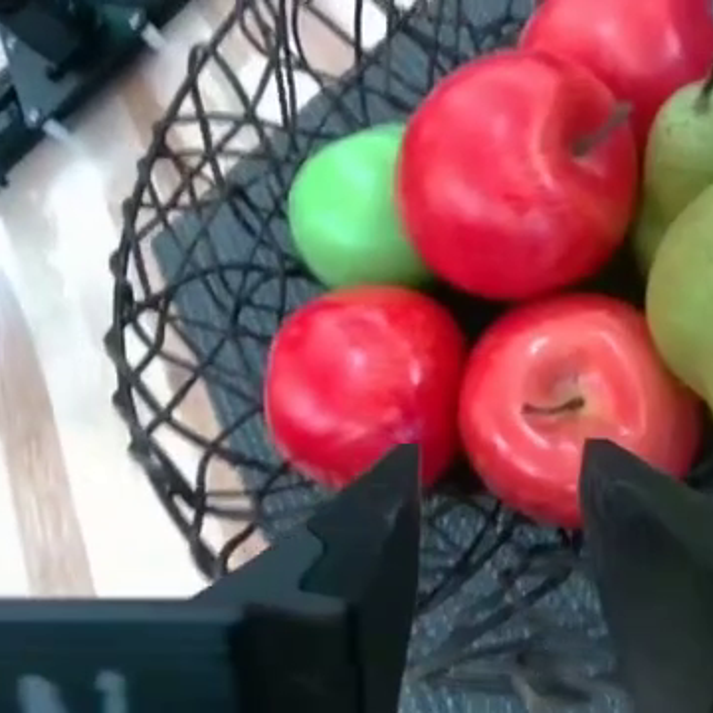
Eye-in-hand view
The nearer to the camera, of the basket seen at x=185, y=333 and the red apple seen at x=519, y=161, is the red apple.
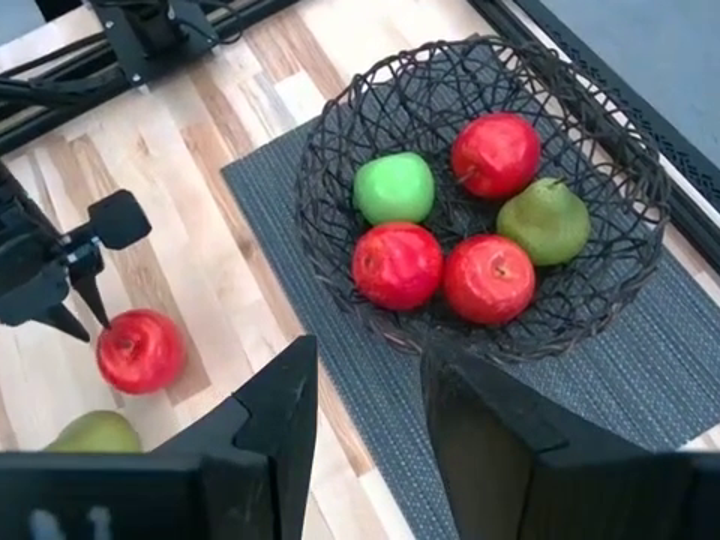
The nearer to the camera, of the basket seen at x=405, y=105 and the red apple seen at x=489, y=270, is the red apple.
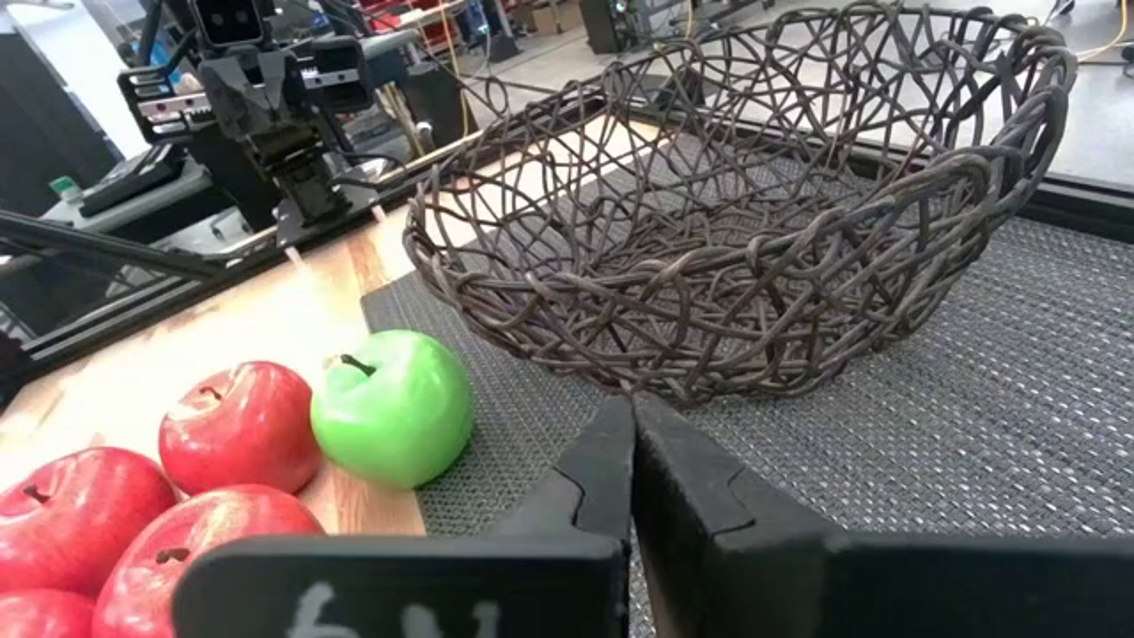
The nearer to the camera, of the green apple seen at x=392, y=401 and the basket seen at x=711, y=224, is the green apple.
